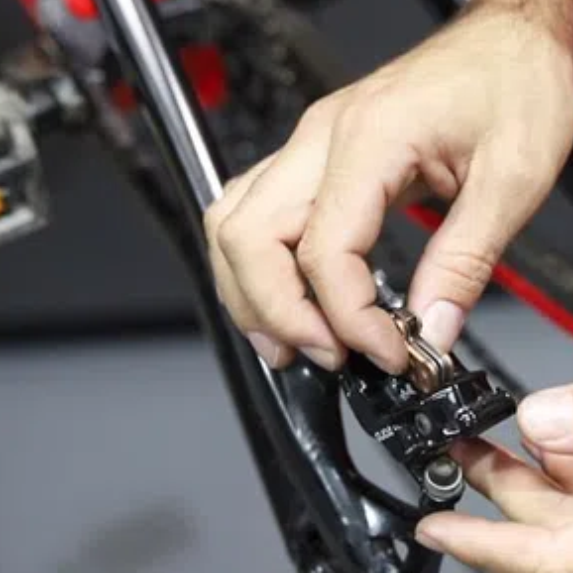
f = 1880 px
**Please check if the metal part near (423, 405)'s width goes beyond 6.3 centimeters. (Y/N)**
N

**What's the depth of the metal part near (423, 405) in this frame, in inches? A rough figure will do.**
25

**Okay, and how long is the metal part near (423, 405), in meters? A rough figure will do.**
0.08

